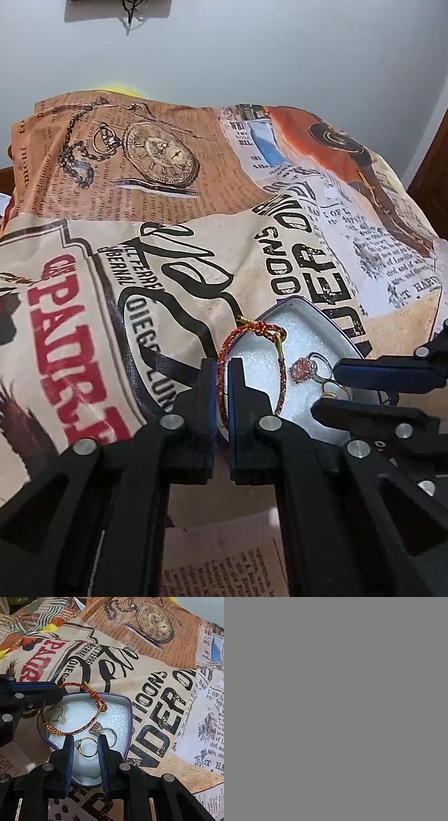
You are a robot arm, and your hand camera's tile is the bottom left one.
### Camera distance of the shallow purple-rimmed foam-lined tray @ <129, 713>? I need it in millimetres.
About 153 millimetres.

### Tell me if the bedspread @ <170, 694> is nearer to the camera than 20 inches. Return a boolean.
true

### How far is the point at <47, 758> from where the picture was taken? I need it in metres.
Looks like 0.147 metres.

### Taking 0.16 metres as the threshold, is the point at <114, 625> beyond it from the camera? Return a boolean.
true

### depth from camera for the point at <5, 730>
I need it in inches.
That's 2.6 inches.

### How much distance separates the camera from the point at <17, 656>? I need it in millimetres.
I'd estimate 193 millimetres.

